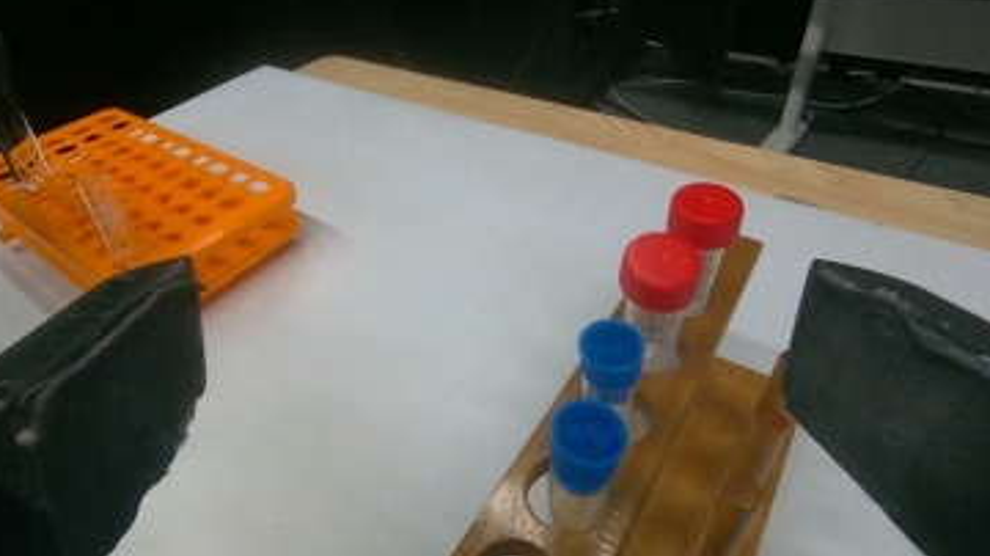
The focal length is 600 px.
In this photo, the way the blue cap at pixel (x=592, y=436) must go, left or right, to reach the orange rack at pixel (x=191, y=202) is left.
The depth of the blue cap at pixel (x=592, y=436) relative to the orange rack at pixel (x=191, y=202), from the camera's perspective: closer.
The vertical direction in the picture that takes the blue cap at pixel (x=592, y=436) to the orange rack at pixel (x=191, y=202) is up.
